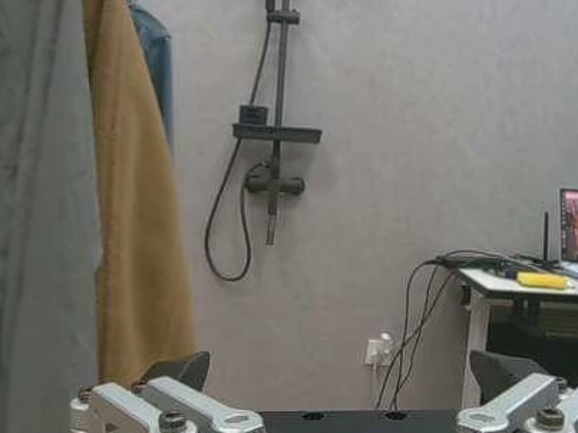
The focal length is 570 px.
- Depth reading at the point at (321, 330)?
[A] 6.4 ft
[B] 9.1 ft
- [A]
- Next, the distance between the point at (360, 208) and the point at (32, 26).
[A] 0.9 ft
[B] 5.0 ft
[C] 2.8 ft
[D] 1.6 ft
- [B]
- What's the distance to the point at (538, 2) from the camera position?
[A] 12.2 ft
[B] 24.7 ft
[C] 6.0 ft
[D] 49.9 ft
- [C]
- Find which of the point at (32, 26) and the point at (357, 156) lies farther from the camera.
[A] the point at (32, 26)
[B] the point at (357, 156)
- [B]
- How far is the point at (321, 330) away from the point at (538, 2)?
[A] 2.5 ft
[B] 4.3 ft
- [B]
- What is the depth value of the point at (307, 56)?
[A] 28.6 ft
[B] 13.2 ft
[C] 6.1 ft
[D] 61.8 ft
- [C]
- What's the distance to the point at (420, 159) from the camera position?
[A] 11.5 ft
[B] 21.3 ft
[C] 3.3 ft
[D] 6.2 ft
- [D]
